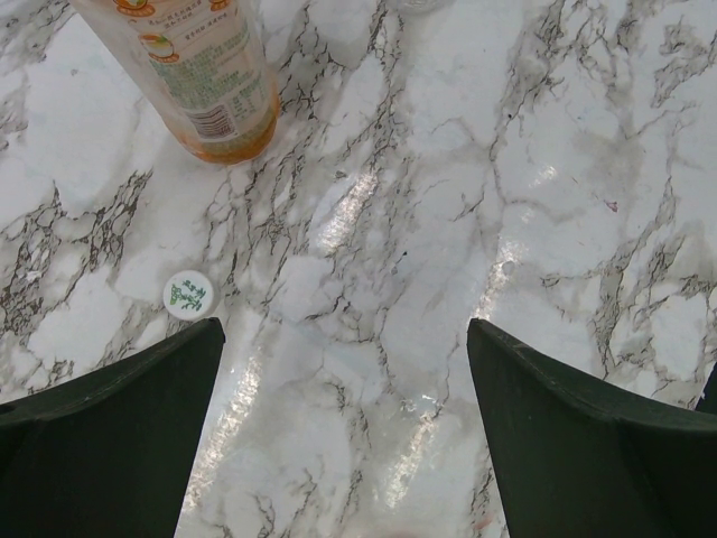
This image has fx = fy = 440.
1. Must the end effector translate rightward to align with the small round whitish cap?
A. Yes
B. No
B
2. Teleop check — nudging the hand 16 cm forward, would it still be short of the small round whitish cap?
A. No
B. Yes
A
